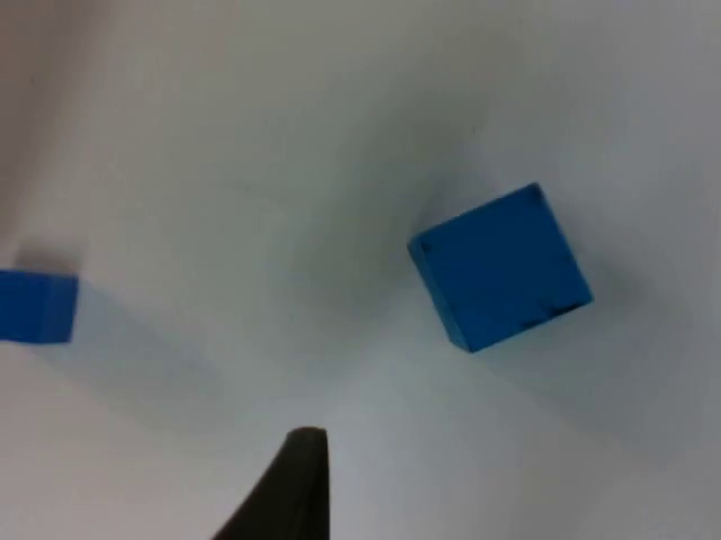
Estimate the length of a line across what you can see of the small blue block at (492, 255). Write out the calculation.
Real size ≈ 4.7 cm
Edge pixels: (472, 211), (526, 328)
Size in pixels = √((526 − 472)² + (328 − 211)²) = 129 px
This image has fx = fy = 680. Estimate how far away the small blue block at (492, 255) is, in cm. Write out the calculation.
Depth = focal length × real size / size in pixels = 680 × 4.7 / 129 = 24.8 cm
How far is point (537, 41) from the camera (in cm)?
30.6
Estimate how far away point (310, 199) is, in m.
0.300
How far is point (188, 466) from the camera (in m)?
0.293
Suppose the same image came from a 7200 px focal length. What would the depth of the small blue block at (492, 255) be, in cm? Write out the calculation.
Depth = focal length × real size / size in pixels = 7200 × 4.7 / 129 = 262.3 cm
